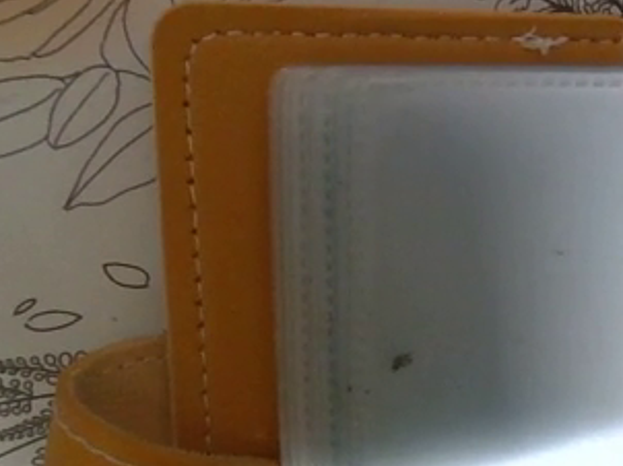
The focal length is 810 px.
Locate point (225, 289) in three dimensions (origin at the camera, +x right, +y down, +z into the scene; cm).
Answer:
(-1.0, 0.7, 9.6)

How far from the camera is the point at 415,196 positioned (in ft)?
0.302

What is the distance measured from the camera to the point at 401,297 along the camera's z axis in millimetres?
95

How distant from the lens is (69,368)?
0.103m

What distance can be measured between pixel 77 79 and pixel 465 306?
0.171 ft

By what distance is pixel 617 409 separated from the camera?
0.106 metres

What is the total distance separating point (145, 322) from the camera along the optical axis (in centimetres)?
10.6

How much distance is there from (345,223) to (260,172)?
0.011 m

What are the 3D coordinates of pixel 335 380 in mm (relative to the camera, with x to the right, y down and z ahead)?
(3, 18, 97)

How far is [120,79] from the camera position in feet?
0.322

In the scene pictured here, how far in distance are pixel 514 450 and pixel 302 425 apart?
1.14 inches

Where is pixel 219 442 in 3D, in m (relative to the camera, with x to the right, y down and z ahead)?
(-0.011, 0.025, 0.100)

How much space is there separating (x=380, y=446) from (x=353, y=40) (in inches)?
1.94

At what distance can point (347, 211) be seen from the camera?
92mm

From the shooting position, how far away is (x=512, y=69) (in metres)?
0.093

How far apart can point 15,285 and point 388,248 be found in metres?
0.045

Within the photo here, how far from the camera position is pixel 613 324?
0.102 m

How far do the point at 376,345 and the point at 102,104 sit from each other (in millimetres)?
43
